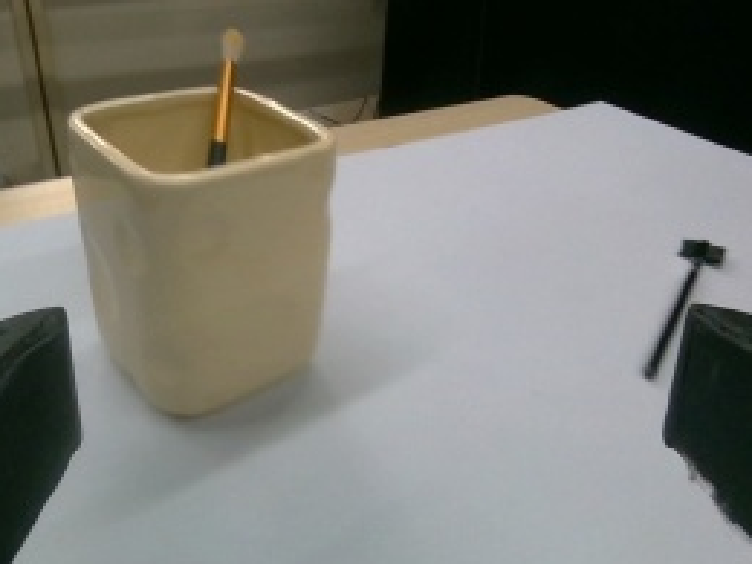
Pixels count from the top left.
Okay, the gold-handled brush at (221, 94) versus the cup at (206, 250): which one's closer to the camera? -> That would be the cup.
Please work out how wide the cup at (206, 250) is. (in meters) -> Just about 0.098 m.
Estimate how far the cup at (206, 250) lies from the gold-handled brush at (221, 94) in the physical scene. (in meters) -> 0.089 m
